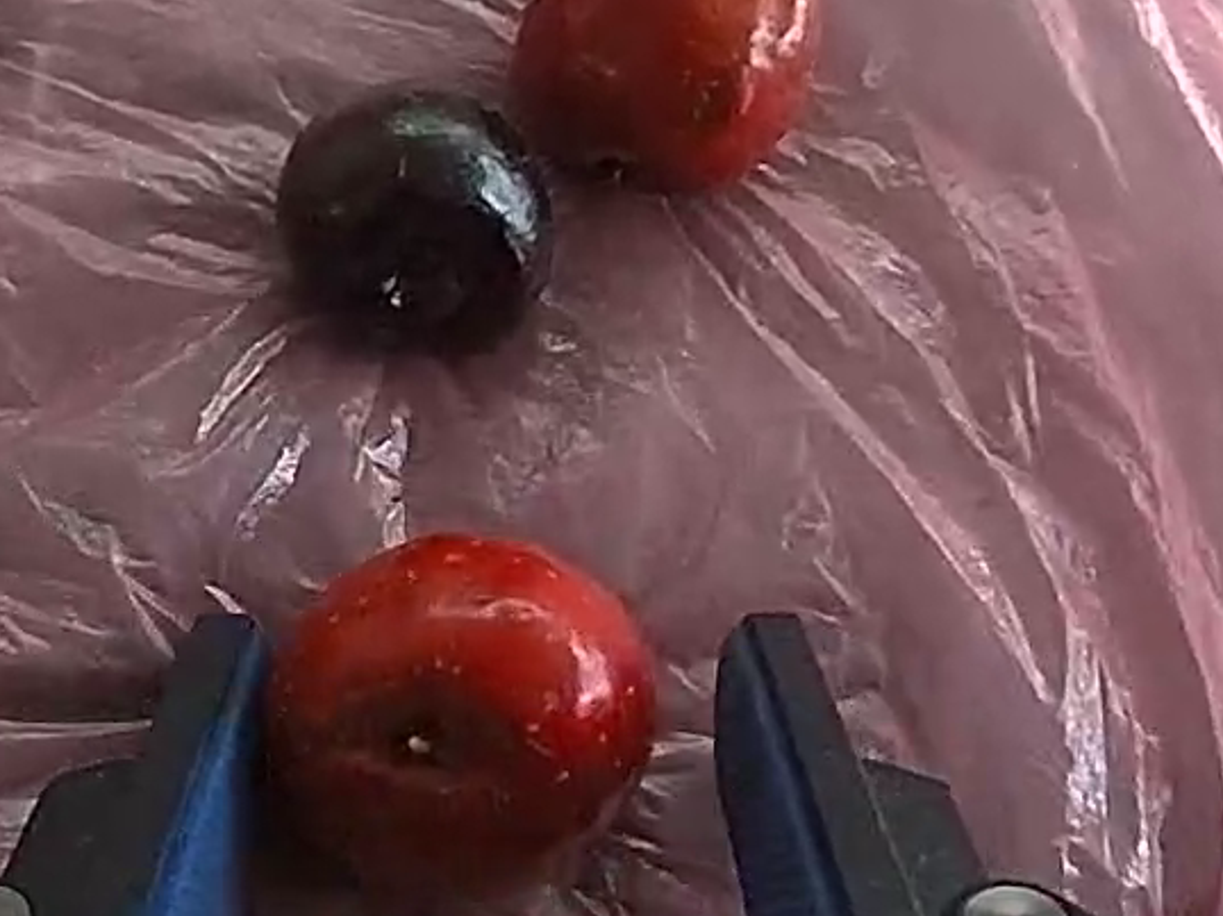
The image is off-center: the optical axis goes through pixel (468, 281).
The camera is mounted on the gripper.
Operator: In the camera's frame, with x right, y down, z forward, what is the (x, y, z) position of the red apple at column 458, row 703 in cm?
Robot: [-0.2, 3.0, 10.0]
